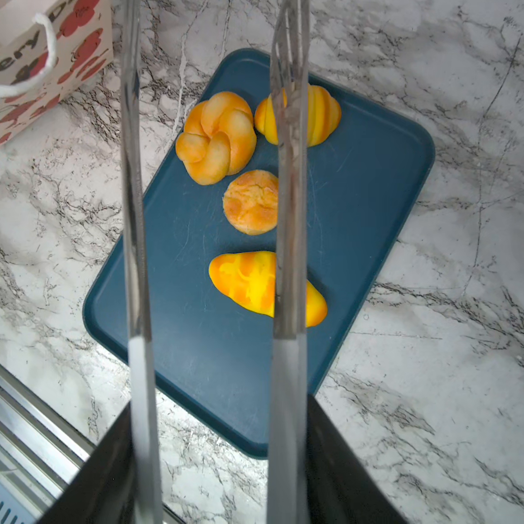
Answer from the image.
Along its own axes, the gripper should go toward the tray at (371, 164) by 17.0 centimeters right and 0.9 centimeters up.
